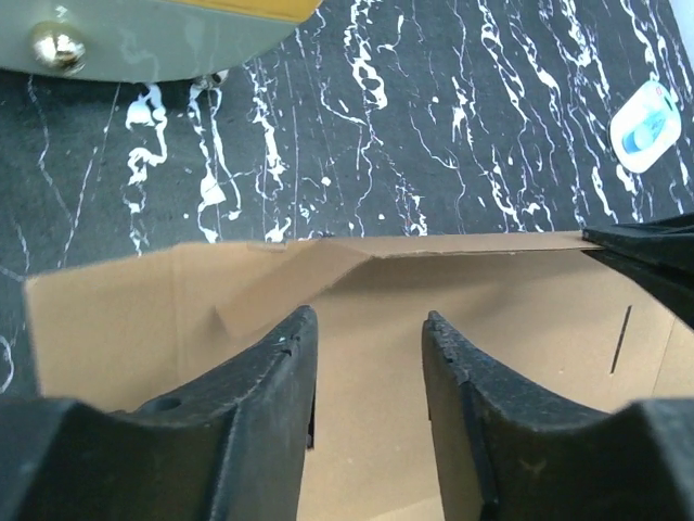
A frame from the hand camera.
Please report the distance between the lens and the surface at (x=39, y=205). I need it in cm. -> 25.8 centimetres
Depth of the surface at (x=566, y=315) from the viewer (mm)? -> 313 millimetres
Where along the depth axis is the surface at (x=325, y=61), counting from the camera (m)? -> 0.358 metres
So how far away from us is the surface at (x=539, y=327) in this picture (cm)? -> 30.6 centimetres
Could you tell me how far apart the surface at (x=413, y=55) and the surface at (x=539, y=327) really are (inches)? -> 9.8 inches
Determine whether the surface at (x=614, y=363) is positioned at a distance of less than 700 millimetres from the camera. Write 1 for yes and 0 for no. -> 1
